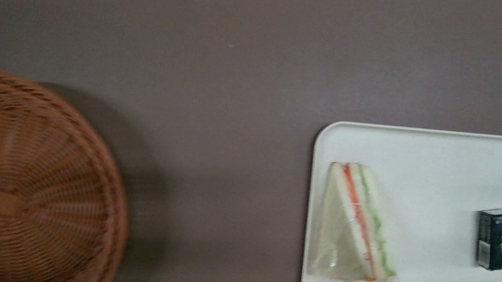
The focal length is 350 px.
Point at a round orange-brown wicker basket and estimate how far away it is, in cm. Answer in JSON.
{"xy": [55, 208], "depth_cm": 41.1}
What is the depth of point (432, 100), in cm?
43.4
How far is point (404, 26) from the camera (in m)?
0.420
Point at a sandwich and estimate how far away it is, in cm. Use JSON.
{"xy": [353, 252], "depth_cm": 37.7}
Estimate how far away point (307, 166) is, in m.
0.438
